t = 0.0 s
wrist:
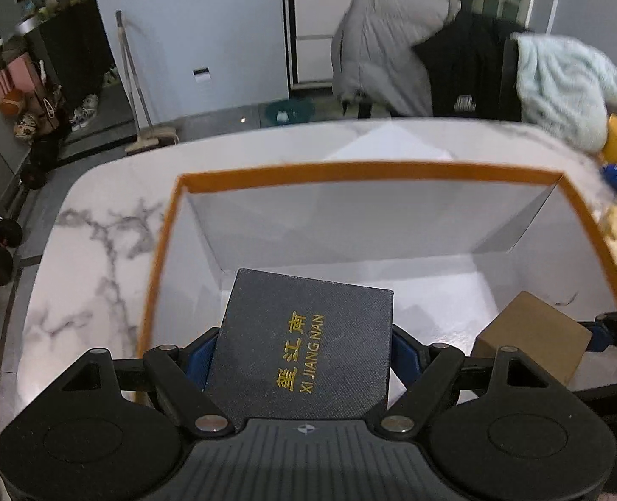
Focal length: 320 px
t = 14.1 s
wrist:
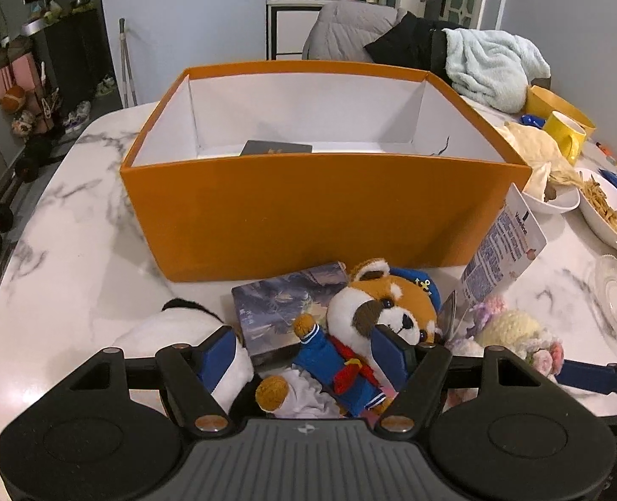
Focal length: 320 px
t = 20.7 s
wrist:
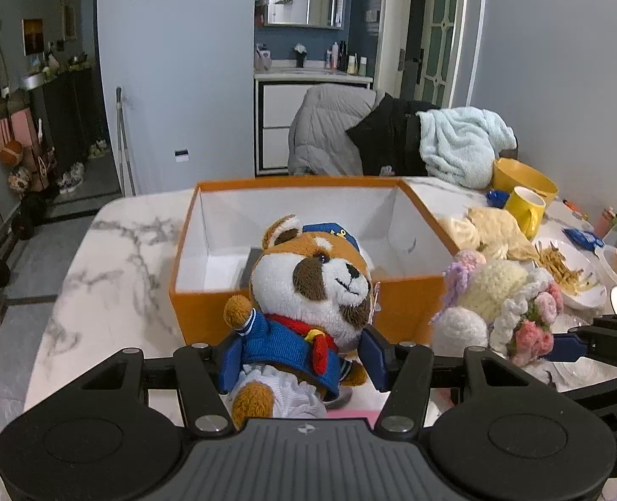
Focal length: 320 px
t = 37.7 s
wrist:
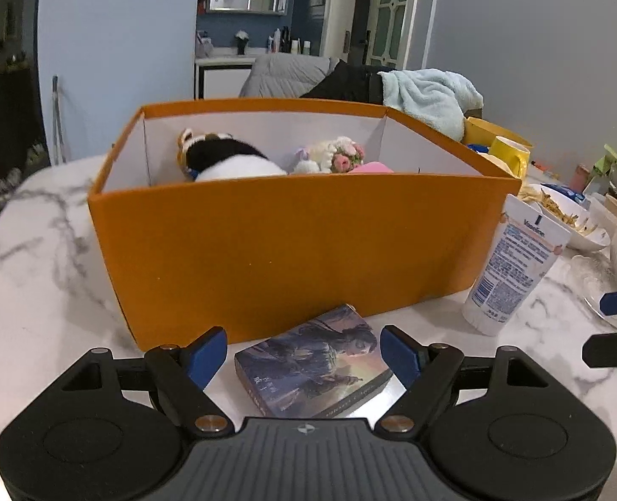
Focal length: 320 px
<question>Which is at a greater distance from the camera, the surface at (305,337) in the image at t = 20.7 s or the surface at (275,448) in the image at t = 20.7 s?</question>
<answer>the surface at (305,337) in the image at t = 20.7 s</answer>
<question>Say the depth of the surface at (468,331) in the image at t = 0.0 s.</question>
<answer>22.5 centimeters</answer>
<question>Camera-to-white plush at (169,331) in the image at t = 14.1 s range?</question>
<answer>14.9 centimeters</answer>
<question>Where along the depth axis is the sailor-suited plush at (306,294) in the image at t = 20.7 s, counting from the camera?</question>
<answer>12.6 centimeters</answer>
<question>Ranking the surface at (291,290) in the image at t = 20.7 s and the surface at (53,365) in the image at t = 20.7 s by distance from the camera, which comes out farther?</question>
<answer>the surface at (53,365) in the image at t = 20.7 s</answer>
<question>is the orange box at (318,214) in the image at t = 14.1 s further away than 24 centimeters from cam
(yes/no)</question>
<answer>no</answer>
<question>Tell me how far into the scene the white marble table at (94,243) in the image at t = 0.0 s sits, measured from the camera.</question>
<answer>26.7 centimeters</answer>
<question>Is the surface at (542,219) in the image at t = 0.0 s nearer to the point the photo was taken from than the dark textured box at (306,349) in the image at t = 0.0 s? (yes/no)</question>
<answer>no</answer>
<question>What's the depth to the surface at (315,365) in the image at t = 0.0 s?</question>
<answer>11.5 centimeters</answer>
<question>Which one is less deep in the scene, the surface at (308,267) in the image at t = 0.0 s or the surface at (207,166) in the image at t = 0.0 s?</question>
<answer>the surface at (308,267) in the image at t = 0.0 s</answer>
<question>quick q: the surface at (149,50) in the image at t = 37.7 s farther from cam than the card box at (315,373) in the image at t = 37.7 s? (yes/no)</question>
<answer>yes</answer>
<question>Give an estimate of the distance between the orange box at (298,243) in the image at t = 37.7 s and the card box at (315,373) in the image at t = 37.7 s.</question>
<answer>6.9 centimeters</answer>
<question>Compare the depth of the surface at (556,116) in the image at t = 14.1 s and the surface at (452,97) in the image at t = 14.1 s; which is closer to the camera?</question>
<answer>the surface at (452,97) in the image at t = 14.1 s</answer>
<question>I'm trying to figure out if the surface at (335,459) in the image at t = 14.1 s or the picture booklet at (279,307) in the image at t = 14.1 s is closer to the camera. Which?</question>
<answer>the surface at (335,459) in the image at t = 14.1 s</answer>
